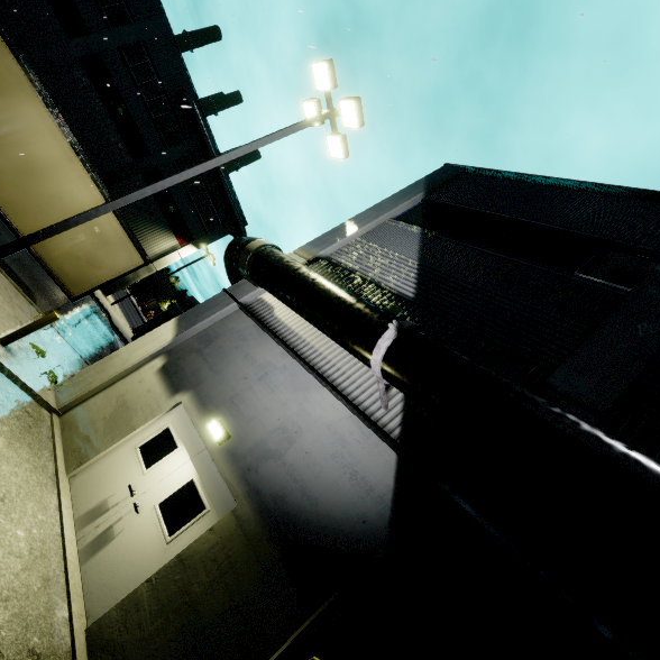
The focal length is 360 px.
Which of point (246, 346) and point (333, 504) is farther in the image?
point (246, 346)

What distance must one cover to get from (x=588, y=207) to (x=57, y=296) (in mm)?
21053

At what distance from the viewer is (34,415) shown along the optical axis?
752cm

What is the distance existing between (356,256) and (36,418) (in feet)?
28.8

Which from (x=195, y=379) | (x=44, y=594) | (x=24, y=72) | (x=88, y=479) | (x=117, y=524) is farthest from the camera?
(x=24, y=72)

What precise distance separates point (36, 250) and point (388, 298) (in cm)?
1069

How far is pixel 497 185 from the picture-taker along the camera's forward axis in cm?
1225

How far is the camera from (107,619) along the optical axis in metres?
5.13

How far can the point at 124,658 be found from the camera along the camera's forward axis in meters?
4.75

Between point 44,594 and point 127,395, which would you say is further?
point 127,395

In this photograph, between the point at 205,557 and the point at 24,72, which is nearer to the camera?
the point at 205,557

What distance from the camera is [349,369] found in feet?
24.8

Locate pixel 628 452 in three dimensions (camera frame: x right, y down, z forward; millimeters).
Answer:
(3092, 1269, 3830)

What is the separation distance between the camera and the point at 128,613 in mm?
5121

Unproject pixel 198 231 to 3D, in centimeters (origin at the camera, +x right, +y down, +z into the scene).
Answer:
(-1275, -953, 3418)

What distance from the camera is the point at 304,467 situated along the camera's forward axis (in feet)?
20.3

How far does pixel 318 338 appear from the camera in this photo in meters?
8.50

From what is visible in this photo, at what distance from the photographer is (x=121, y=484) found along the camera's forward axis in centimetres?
679

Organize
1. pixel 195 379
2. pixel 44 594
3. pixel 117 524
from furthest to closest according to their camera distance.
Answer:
pixel 195 379 → pixel 117 524 → pixel 44 594

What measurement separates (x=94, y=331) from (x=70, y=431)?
13.7 meters

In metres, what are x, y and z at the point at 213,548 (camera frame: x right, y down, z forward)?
(-1.77, 3.31, 5.52)

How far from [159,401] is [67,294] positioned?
6654 mm

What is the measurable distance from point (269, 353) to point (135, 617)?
504 cm
